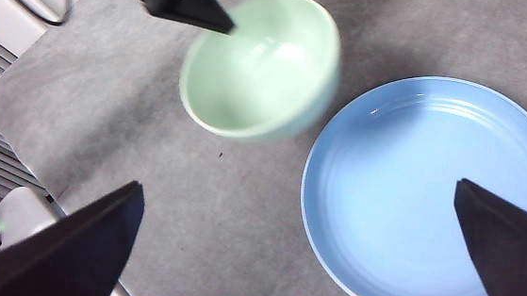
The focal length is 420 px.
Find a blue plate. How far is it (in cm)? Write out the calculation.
Pixel: (433, 191)
Opposite edges: (345, 292), (512, 101)
Size in the image = √((512 - 345)² + (292 - 101)²) = 254 px
Physical size ≈ 19.8 cm
Distance = focal length × physical size / size in the image = 420 × 19.8 / 254 = 32.7 cm
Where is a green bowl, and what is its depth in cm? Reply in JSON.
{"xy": [262, 69], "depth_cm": 41.3}
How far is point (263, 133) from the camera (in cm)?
32.4
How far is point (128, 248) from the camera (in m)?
0.114
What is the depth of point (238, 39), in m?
0.402
